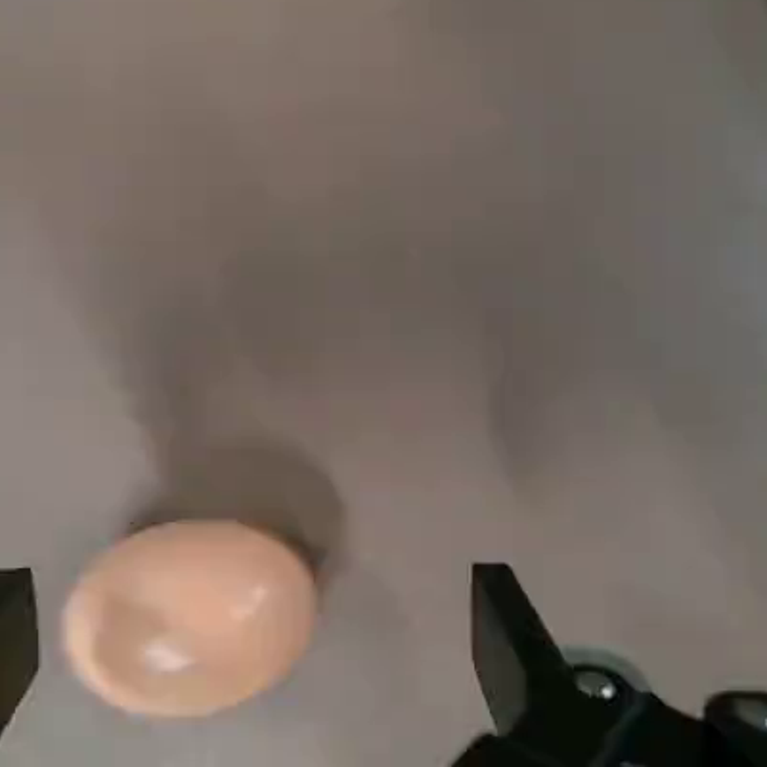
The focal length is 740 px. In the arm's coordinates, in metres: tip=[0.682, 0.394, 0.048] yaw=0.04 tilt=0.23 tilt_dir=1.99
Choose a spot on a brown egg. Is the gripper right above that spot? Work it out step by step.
Brown egg: pixel (190, 618)
Where the gripper would land: (272, 549)
Gap right in the image ≈ -0.018 m
Gap up in the image ≈ -0.012 m
Image right, in the arm's axes = (cos(yaw), sin(yaw)) = (cos(0.04), sin(0.04)) = (0.999, 0.040)
Image up, in the arm's axes = (-sin(yaw), cos(yaw)) = (-0.040, 0.999)
Move = gap right × image right + gap up × image up = -0.018 × (0.999, 0.040) + (-0.012) × (-0.040, 0.999) = (-0.018, -0.013) m
Goal = tip + move = (0.682, 0.394) + (-0.018, -0.013) = (0.664, 0.381) m
Distance to move = √((-0.018)² + (-0.013)²) = 0.022 m
Lined up (within 0.02 m)? 0.022 ≥ 0.02, so no
